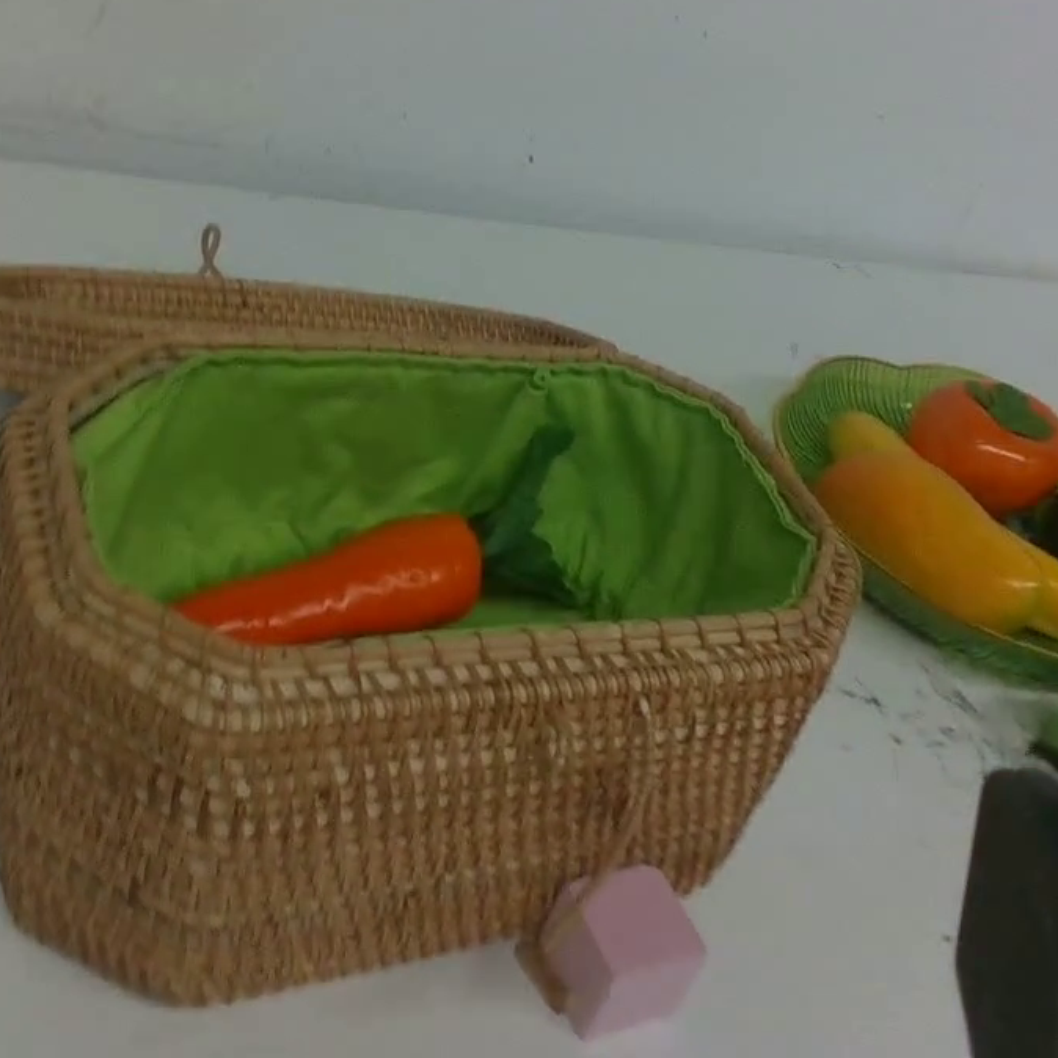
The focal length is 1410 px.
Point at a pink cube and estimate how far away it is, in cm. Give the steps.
Location: (625, 958)
Opposite edges: (562, 985), (688, 920)
Size in pixels = √((688 − 562)² + (985 − 920)²) = 142 px
Physical size ≈ 4.5 cm
Distance = focal length × physical size ÷ size in pixels = 1410 × 4.5 ÷ 142 = 44.7 cm
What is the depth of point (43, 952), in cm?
42.6
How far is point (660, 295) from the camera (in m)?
0.904
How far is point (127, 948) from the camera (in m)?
0.410
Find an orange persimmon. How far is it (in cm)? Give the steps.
Location: (988, 432)
Opposite edges: (936, 391), (1056, 490)
Size in pixels = √((1056 − 936)² + (490 − 391)²) = 156 px
Physical size ≈ 7.9 cm
Distance = focal length × physical size ÷ size in pixels = 1410 × 7.9 ÷ 156 = 71.4 cm
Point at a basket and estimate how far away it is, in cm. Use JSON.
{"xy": [297, 817], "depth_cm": 38.6}
